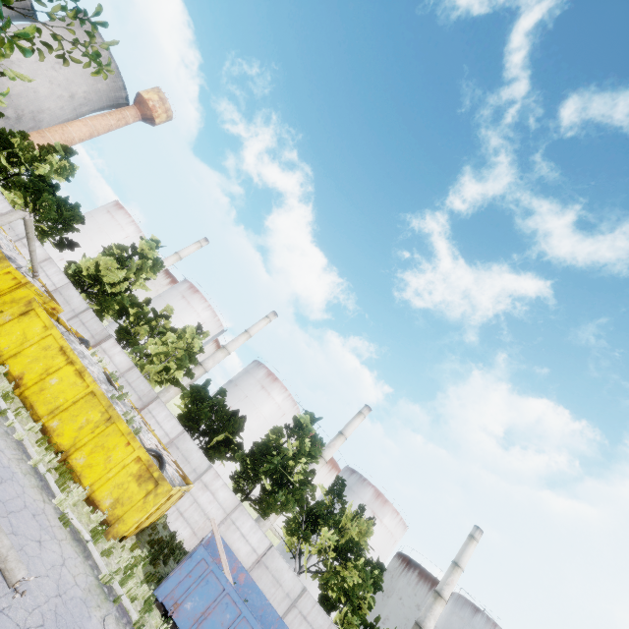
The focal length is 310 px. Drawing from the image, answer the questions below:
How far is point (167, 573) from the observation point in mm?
14273

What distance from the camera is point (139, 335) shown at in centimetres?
2742

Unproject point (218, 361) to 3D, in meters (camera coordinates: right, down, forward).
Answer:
(-16.42, 8.00, 53.88)

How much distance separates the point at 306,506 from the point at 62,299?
23.5 metres

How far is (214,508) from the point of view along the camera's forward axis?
62.2 ft

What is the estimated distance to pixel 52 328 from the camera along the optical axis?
1499cm

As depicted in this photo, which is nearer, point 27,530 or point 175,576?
point 27,530

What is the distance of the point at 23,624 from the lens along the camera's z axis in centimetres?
679

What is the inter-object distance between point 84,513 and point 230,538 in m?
9.47

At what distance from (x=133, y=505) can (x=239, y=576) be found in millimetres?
7122

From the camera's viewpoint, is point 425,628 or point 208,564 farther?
point 425,628

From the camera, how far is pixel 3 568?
23.5 ft

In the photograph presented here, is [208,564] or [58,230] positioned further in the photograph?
[58,230]

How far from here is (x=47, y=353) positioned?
14.5 meters

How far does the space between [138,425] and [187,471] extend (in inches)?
240

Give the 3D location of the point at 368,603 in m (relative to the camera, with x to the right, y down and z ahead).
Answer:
(4.08, 22.03, 23.94)

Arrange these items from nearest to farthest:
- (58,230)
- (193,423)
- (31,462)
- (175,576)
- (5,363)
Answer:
(31,462) < (175,576) < (5,363) < (193,423) < (58,230)

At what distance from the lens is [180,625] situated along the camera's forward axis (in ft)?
37.4

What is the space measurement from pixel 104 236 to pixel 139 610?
2615 inches

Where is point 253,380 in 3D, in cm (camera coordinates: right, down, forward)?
(-1027, 1109, 5259)

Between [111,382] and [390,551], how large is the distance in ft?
162

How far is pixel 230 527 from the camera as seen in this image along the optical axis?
18.7 m

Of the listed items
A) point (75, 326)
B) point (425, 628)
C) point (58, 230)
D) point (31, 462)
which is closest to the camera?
point (31, 462)
